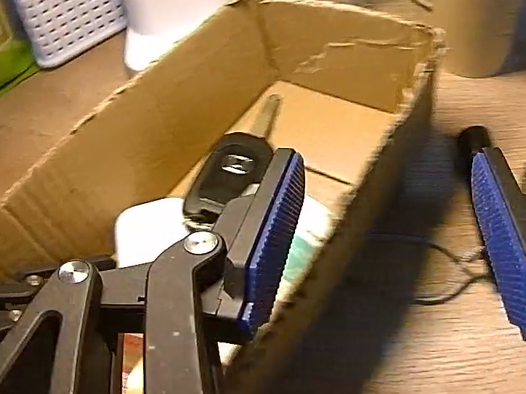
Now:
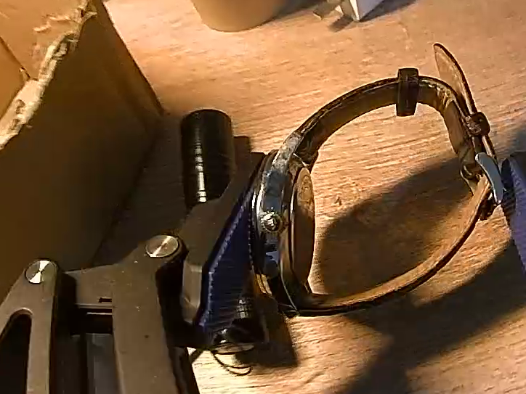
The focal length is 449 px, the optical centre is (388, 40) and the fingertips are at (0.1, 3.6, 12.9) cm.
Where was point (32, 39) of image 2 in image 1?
[315, 50]
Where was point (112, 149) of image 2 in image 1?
[414, 145]
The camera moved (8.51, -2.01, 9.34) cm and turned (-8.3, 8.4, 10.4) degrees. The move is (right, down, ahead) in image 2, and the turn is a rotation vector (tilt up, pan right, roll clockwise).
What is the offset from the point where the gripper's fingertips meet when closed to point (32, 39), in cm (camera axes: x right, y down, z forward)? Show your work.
In image 1: (315, 50)
Lens distortion: too large to triangulate
Estimated depth: about 16.1 cm
Right of the camera: about -16.7 cm
Down from the camera: about 0.0 cm
Offset = (right, down, depth) - fingertips = (-16.7, 0.0, 16.1) - (0.1, 3.6, 12.9) = (-16.8, -3.6, 3.2) cm
Is that point where the fingertips would close? no
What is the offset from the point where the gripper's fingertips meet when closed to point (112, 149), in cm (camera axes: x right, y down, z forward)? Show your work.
In image 1: (414, 145)
Lens distortion: too large to triangulate
Estimated depth: about 13.5 cm
Right of the camera: about -9.8 cm
Down from the camera: about 3.9 cm
Offset = (right, down, depth) - fingertips = (-9.8, 3.9, 13.5) - (0.1, 3.6, 12.9) = (-9.9, 0.3, 0.6) cm
Is that point where the fingertips would close? no
